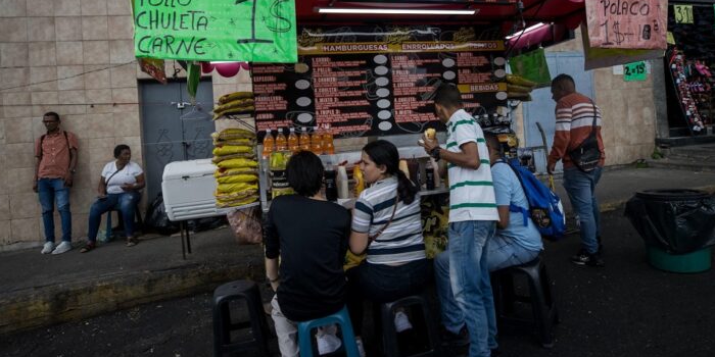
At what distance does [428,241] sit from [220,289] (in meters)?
1.92

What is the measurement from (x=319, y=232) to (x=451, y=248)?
2.73ft

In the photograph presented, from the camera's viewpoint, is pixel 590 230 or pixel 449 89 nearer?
pixel 449 89

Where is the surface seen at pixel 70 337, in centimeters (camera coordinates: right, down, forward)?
(-239, 133, 359)

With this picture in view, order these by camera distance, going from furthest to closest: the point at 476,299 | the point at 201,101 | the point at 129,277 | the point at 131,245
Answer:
1. the point at 201,101
2. the point at 131,245
3. the point at 129,277
4. the point at 476,299

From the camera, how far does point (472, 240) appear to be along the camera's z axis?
8.39ft

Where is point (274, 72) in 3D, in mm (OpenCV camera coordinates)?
(-769, -976, 4030)

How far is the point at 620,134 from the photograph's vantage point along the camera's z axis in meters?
9.33

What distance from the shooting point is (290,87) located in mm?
4062

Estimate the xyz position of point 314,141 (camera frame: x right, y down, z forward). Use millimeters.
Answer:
(-397, -340, 3982)

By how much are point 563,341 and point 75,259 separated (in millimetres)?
5329

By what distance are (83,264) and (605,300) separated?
529 cm

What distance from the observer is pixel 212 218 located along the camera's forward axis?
6.45m

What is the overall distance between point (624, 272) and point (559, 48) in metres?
6.14

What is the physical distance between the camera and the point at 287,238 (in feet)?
7.76

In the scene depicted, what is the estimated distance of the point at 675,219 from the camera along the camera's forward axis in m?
3.73

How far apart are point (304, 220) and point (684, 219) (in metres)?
3.36

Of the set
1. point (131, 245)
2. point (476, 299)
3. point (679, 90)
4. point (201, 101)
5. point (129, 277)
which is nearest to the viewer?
point (476, 299)

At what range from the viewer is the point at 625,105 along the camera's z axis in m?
9.37

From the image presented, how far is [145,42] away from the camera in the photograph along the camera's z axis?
2.70 metres

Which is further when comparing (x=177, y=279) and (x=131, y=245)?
(x=131, y=245)

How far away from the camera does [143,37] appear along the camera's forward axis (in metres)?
2.70

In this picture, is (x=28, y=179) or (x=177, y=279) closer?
(x=177, y=279)
